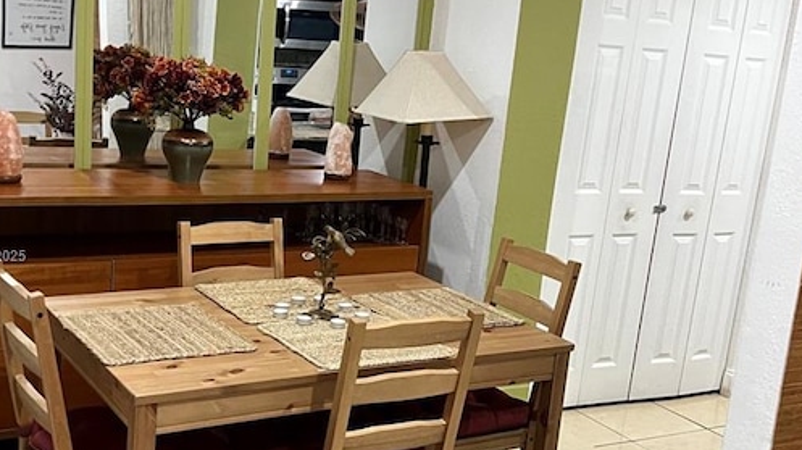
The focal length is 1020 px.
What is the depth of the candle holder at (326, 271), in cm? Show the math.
Opposite edges: (337, 228), (312, 318)
Real size ≈ 26.7 cm
Size in pixels = √((337 - 312)² + (318 - 228)²) = 93 px
Distance = focal length · real size / size in pixels = 1020 · 26.7 / 93 = 292.8 cm
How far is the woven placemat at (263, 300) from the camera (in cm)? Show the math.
Opposite edges: (202, 295), (316, 286)
Real size ≈ 35.0 cm
Size in pixels = √((316 - 202)² + (295 - 286)²) = 114 px
Distance = focal length · real size / size in pixels = 1020 · 35.0 / 114 = 313.2 cm
